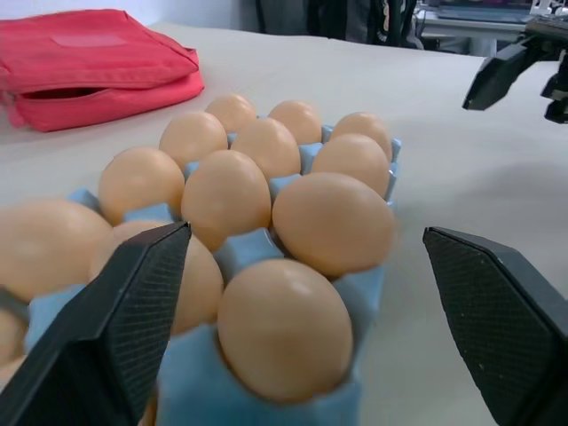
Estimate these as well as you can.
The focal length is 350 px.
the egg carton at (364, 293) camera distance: 11.9 cm
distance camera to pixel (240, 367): 9.4 cm
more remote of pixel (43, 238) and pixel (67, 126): pixel (67, 126)
